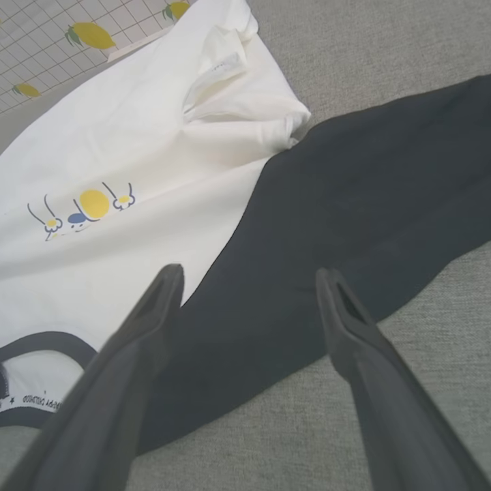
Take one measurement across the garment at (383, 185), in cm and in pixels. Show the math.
True size: about 9.6 cm
Opposite edges: (344, 115), (434, 276)
Size in the image = sqrt((434 - 344)^2 + (276 - 115)^2) = 184 px
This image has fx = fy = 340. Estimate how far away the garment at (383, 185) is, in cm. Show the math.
Depth = focal length * true size / size in the image = 340 * 9.6 / 184 = 17.7 cm
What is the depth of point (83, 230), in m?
0.25
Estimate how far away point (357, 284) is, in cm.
16.4
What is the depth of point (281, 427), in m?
0.16
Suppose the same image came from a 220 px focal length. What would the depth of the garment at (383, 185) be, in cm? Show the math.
Depth = focal length * true size / size in the image = 220 * 9.6 / 184 = 11.5 cm
